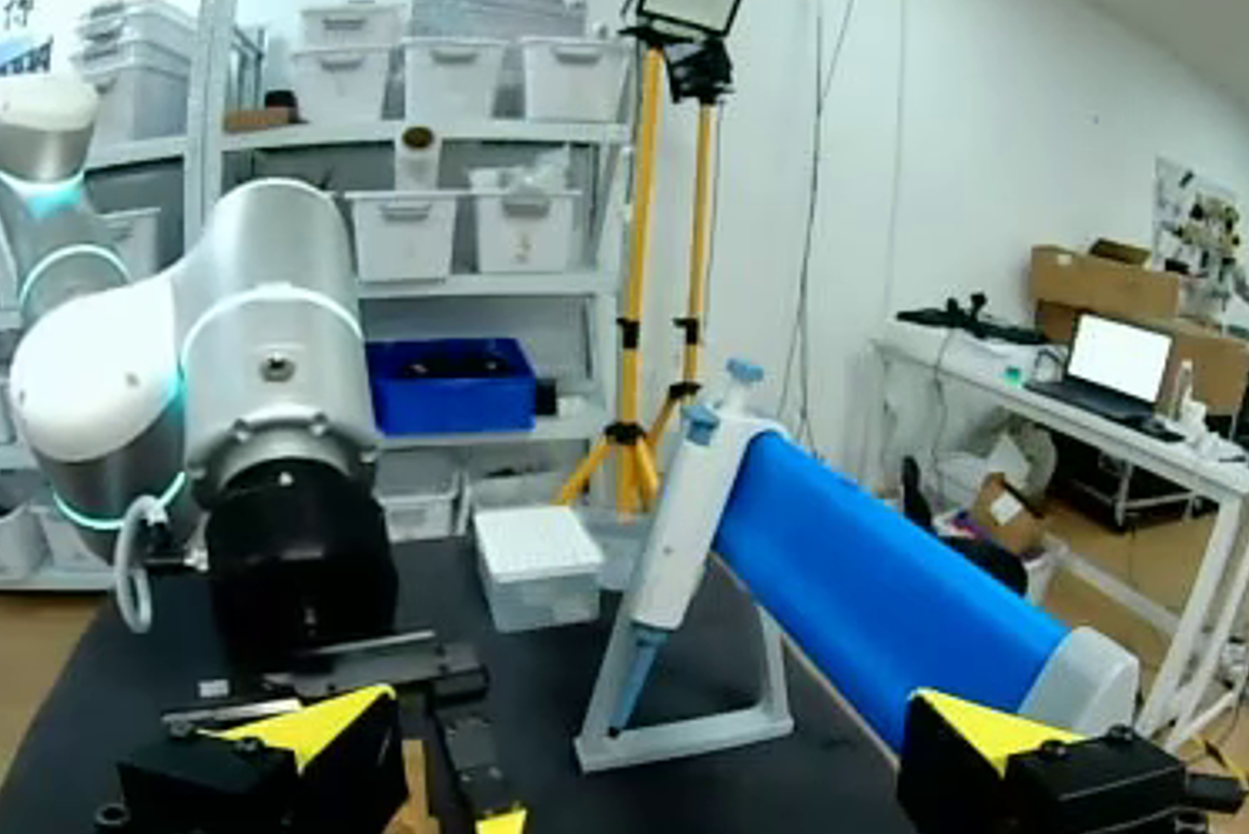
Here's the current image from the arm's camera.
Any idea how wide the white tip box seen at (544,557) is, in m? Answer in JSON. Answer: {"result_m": 0.11}
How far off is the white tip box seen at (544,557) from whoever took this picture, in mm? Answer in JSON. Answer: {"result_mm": 640}
